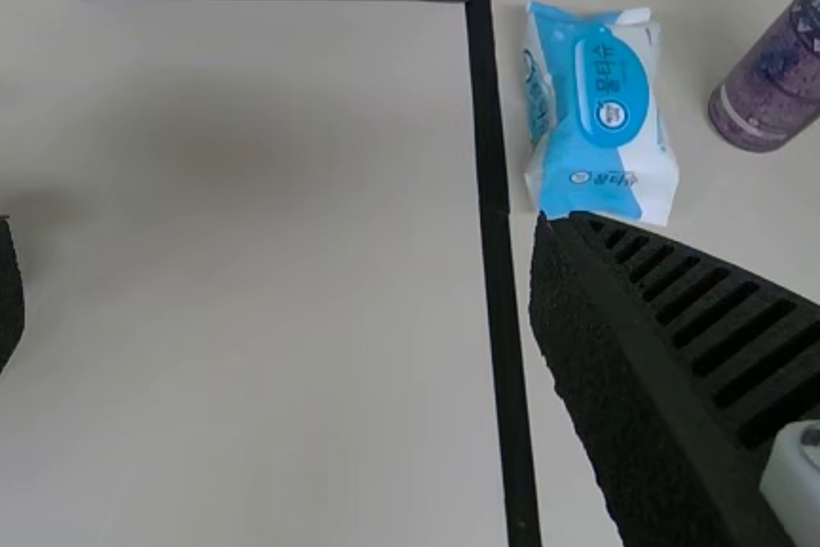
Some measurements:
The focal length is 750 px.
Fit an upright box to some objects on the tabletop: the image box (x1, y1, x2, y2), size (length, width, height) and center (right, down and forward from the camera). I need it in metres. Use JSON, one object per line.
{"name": "blue wet wipes pack", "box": [524, 2, 678, 224], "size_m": [0.137, 0.085, 0.058], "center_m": [0.114, -0.102, 0.479]}

